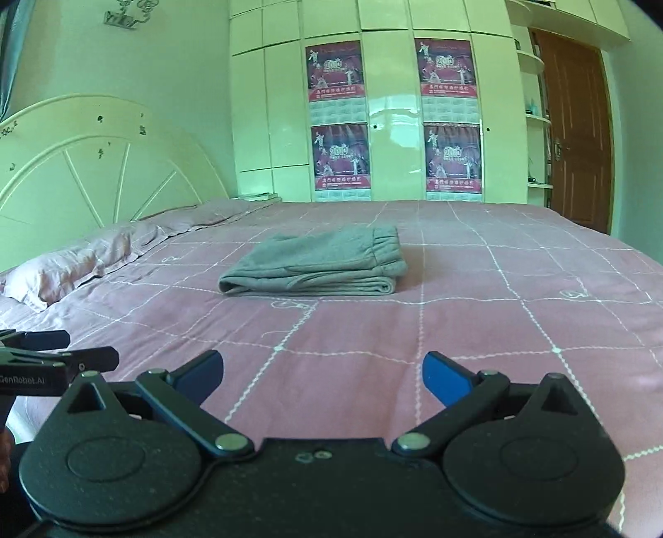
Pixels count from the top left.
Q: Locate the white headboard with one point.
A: column 95, row 165
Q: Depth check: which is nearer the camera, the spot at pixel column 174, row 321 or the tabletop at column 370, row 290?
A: No tabletop in this image.
